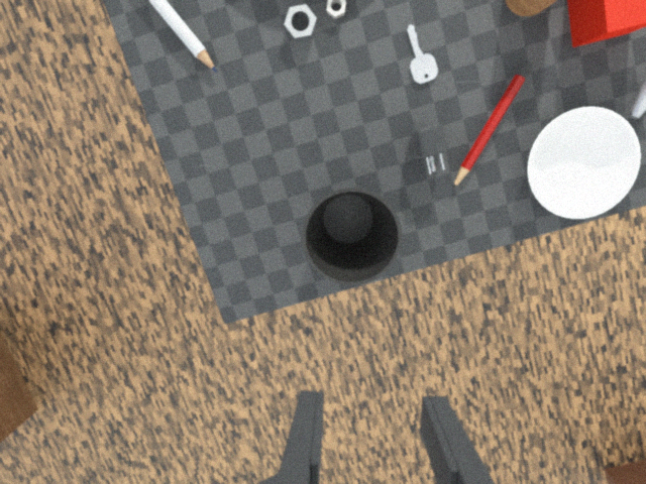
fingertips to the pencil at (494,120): 13.3 inches
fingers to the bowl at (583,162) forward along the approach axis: 11.4 inches
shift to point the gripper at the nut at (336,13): 0.6 inches left; 8.8 inches up
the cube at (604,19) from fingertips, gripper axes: 7.9 inches right; 8.0 inches up; 9.5 inches forward
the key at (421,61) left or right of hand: right
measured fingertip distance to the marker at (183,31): 14.8 inches
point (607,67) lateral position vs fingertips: 9.3 inches right
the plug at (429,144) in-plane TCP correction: 2.7 inches right; 4.2 inches up
